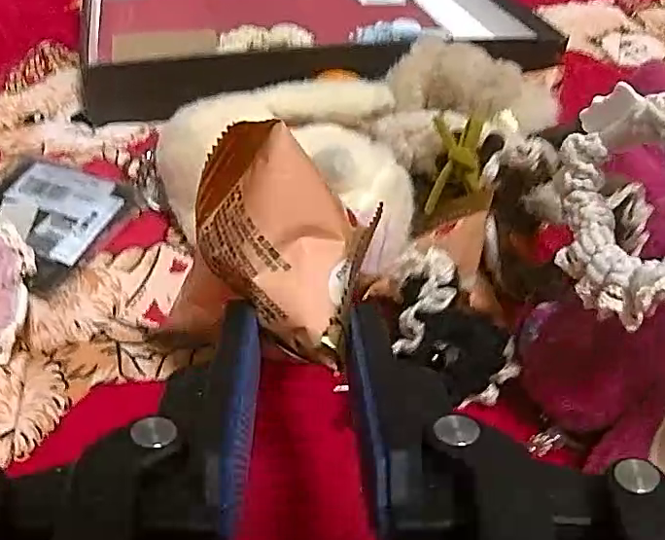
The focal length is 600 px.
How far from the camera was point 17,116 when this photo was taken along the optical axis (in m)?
0.293

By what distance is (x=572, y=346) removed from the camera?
0.610 feet

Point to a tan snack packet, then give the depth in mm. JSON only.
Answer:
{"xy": [269, 214], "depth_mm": 120}

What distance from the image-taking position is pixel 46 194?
0.240 m

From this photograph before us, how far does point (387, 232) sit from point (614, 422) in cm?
10.2

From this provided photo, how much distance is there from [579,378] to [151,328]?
0.146 meters

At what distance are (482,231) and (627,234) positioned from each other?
5.4 cm

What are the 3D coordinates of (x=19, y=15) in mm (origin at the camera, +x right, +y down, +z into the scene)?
(-236, -183, 372)

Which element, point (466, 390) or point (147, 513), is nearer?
point (147, 513)

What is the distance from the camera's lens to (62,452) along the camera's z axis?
0.164 meters

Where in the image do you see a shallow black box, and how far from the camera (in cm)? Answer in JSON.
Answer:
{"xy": [233, 77], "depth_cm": 30.1}

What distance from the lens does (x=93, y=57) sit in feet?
1.072

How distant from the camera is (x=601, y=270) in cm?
13.8

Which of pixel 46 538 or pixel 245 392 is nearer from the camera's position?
pixel 46 538

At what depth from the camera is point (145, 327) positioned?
203 mm

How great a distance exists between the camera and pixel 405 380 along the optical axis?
0.324ft

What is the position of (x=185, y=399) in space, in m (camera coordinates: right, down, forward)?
(-0.024, 0.022, 0.096)

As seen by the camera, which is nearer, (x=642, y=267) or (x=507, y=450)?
(x=507, y=450)

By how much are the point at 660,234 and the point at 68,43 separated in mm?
363
